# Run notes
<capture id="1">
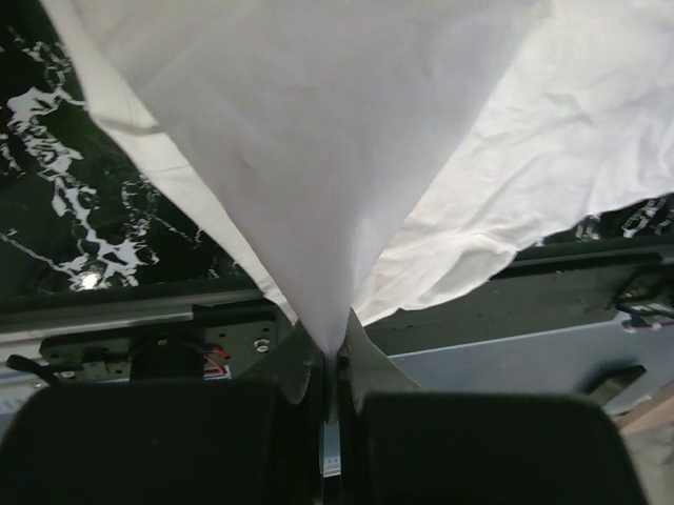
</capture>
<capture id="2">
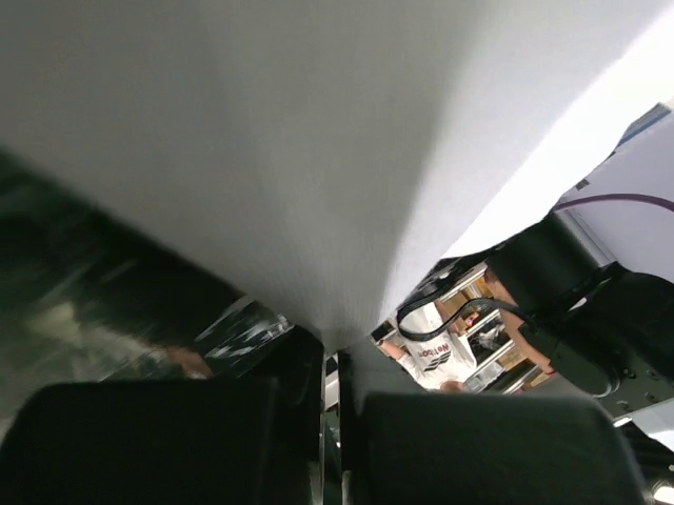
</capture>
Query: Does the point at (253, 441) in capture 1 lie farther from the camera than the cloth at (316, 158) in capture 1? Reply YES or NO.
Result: NO.
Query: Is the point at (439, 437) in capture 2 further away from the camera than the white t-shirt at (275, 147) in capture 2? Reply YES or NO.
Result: NO.
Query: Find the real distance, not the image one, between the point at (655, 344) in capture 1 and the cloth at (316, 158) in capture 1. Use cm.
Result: About 69.2 cm, straight-line.
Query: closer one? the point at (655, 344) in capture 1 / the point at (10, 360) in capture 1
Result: It's the point at (10, 360) in capture 1.
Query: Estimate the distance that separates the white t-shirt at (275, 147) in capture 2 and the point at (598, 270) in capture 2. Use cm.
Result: That's roughly 30.1 cm.
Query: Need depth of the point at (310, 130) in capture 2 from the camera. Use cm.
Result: The depth is 6.5 cm.
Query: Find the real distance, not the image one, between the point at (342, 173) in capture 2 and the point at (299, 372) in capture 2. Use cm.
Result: roughly 4.0 cm
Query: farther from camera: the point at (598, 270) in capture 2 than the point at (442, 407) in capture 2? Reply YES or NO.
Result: YES.
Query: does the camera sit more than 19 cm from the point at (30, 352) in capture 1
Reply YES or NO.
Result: YES.
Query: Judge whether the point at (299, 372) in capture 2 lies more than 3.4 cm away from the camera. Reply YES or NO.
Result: YES.
